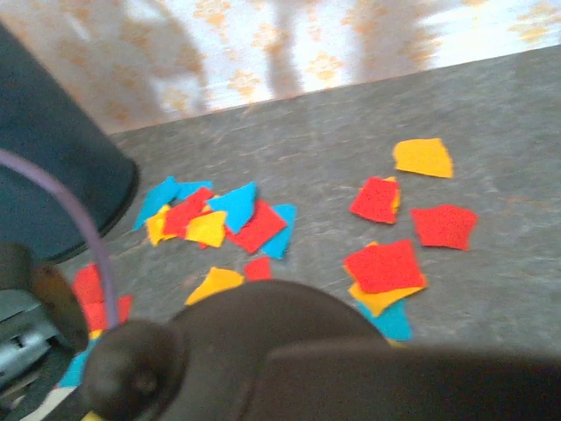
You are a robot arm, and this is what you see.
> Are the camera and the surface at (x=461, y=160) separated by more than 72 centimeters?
no
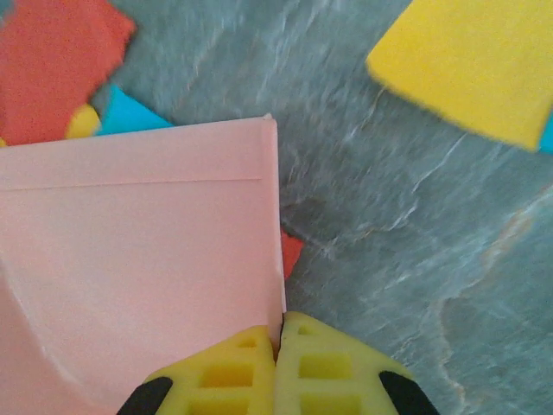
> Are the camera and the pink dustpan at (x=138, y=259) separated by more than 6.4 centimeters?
yes
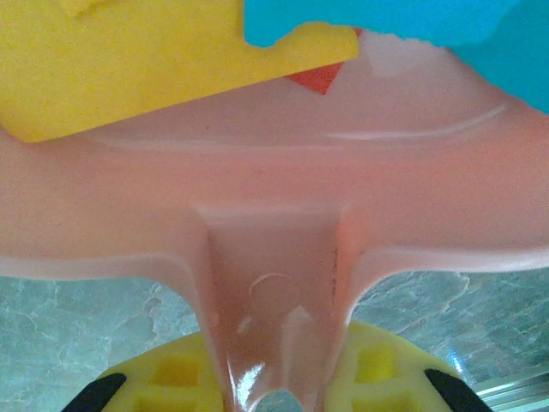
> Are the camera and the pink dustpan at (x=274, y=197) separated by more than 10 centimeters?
no
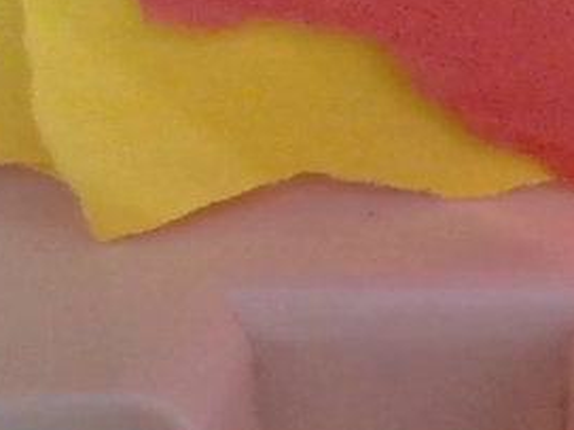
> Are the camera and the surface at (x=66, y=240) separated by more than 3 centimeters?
yes
